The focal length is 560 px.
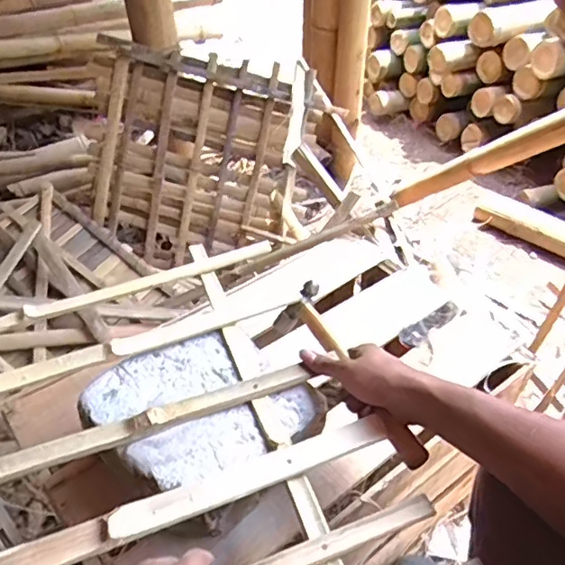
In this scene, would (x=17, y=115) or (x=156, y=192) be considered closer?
(x=156, y=192)

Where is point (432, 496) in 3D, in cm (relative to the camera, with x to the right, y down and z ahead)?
(21.3, 30.4, 79.2)

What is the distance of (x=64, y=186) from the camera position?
4.807 feet

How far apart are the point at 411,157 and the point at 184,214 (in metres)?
0.988

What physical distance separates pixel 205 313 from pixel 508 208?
1146 millimetres

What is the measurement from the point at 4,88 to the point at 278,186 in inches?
38.85

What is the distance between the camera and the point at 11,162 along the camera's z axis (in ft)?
4.504

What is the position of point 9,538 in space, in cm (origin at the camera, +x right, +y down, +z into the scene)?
(-40.5, 38.0, 82.8)

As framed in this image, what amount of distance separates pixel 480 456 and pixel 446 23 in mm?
1589

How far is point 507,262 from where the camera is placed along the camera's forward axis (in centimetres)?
143.5

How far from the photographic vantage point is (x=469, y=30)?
1.647 metres

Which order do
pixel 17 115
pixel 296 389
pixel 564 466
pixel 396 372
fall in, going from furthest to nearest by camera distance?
pixel 17 115, pixel 296 389, pixel 396 372, pixel 564 466

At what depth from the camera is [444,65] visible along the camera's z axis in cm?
176.0

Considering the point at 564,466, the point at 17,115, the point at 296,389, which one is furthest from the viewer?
the point at 17,115

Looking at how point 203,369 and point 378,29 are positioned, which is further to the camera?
point 378,29

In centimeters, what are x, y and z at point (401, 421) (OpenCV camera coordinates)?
(11.5, 13.4, 53.9)

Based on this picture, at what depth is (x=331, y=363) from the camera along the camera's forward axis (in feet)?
1.909

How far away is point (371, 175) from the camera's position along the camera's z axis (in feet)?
5.525

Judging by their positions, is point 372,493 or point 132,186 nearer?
point 372,493

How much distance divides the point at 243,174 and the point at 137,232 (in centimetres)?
31.6

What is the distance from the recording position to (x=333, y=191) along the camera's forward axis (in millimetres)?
941

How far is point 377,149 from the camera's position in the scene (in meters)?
2.002

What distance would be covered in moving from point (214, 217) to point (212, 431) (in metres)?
0.815
